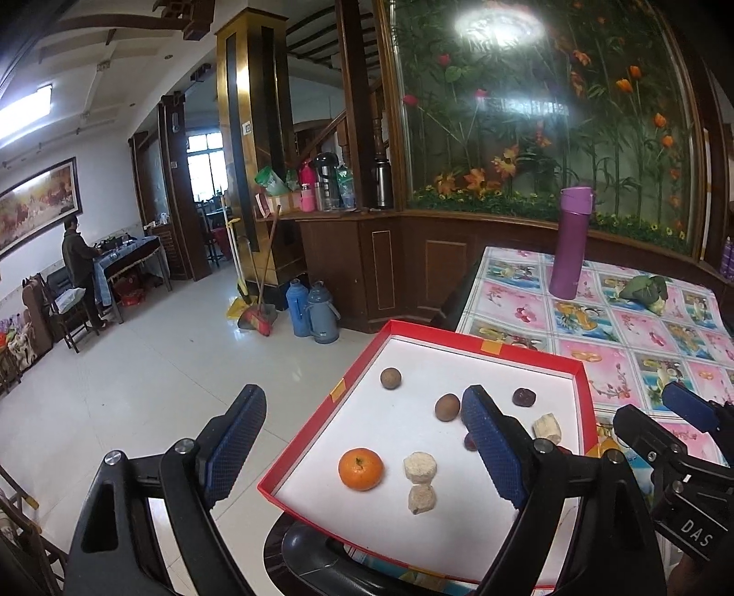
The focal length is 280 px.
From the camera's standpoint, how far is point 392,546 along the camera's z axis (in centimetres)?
15.3

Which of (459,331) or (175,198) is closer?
(459,331)

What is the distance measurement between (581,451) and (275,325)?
6.610 feet

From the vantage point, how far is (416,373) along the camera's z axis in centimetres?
31.7

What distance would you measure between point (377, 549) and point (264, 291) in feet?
7.13

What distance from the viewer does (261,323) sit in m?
1.91

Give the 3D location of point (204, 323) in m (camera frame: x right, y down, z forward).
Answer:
(-1.353, 0.110, 2.136)

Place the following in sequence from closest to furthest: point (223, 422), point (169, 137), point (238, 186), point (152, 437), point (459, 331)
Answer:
point (223, 422) < point (459, 331) < point (152, 437) < point (238, 186) < point (169, 137)

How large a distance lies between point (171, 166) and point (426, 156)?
9.877ft

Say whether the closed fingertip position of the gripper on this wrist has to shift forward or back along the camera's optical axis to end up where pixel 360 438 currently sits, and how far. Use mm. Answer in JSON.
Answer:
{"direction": "forward", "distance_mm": 115}

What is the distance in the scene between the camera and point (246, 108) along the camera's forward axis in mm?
1515

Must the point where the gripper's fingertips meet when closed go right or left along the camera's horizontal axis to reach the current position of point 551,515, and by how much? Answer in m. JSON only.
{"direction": "right", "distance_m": 0.044}

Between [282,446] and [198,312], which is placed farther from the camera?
[198,312]

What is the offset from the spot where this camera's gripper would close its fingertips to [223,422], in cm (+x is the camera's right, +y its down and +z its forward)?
(-4.6, 0.2, -5.1)

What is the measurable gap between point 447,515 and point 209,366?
5.940ft

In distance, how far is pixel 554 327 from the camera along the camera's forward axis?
1.279 ft

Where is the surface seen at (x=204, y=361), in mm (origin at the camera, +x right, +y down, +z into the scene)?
(-1072, 347, 1671)

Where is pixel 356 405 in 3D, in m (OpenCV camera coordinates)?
(-0.008, 0.098, 0.282)

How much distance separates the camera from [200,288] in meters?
2.89

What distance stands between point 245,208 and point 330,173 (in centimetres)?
73.7

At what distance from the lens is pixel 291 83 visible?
3.38 meters

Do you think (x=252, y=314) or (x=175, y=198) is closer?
(x=252, y=314)

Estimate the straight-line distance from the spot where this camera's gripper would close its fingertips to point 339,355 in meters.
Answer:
1.55

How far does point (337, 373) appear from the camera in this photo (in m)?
1.51

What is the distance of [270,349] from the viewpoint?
1.76m

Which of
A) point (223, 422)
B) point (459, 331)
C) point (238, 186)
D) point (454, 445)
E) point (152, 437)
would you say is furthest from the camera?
point (238, 186)

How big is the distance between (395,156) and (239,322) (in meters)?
1.59
